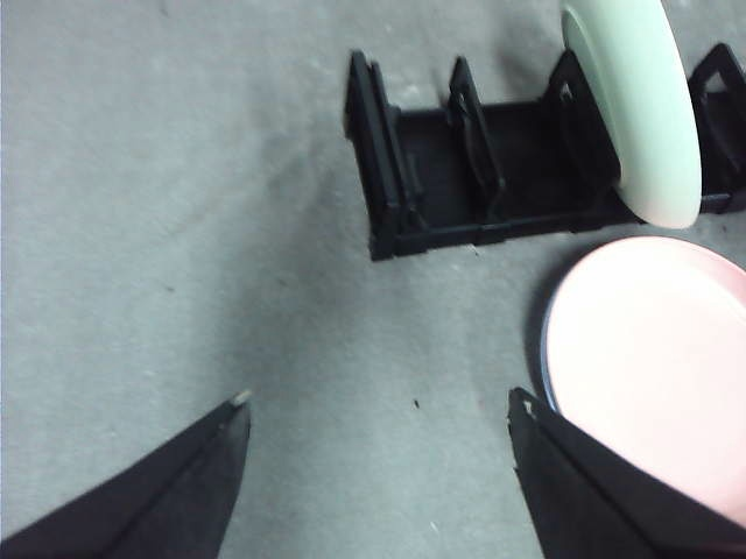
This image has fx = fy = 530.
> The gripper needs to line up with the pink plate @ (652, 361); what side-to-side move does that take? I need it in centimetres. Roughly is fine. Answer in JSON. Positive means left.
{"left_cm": -19}
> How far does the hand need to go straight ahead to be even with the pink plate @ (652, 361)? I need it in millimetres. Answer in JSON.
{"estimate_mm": 232}
